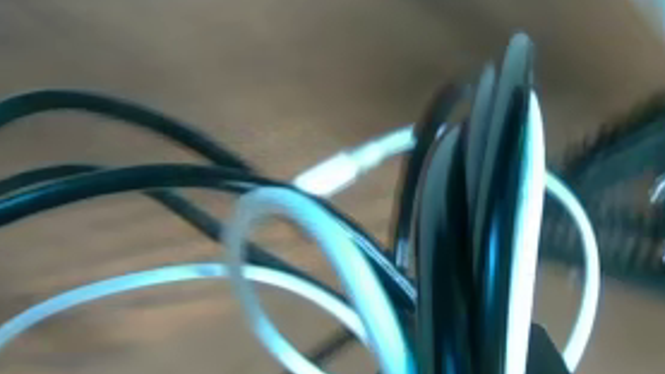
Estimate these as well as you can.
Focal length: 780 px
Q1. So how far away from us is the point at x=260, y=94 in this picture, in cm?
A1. 47.3 cm

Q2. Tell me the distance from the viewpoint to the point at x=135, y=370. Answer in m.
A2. 0.401 m

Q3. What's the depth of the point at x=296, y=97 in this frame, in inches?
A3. 18.9 in

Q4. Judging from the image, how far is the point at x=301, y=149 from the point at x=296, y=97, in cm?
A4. 3.5 cm

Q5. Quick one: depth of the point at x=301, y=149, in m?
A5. 0.468 m

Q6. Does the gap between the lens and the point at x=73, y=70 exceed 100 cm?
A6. no

